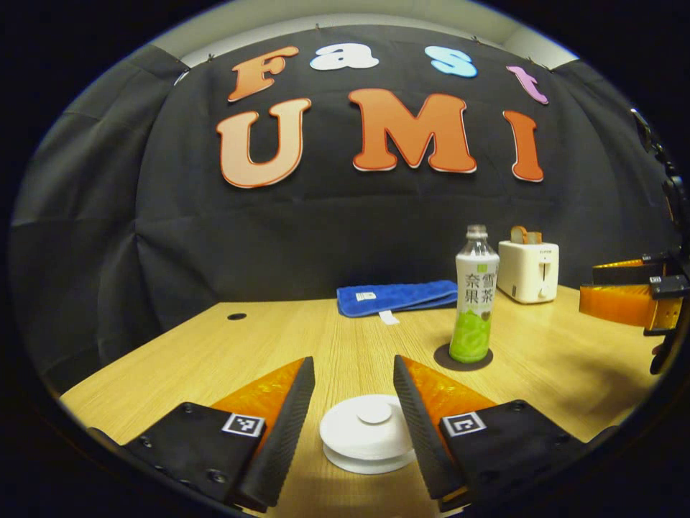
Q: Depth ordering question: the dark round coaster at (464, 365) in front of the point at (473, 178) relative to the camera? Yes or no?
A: yes
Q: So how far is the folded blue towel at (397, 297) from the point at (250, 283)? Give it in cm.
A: 44.1 centimetres
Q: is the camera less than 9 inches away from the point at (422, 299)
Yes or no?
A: no
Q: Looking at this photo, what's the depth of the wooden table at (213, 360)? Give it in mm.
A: 319 millimetres
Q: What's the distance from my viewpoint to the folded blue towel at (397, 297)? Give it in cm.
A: 57.9 centimetres
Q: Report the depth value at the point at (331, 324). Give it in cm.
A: 50.4 centimetres
